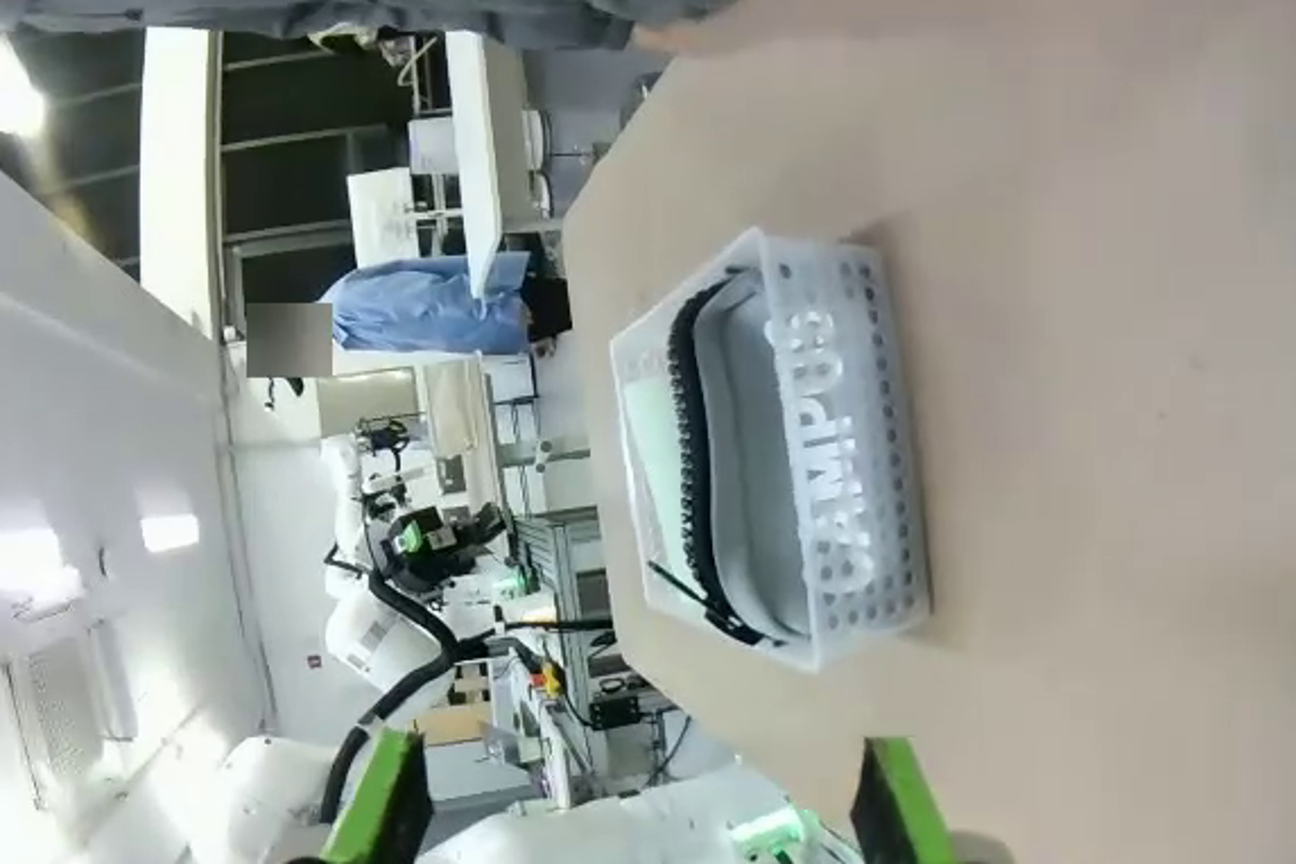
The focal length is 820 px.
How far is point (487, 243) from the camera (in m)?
1.710
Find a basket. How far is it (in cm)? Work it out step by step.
Location: (851, 473)
Edge pixels: (742, 235), (797, 663)
Apparent size = √((797 - 742)² + (663 - 235)²) = 432 px
True size ≈ 21.0 cm
Distance = focal length · true size / apparent size = 820 · 21.0 / 432 = 39.9 cm
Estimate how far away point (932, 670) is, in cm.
39.3
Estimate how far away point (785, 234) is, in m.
0.475
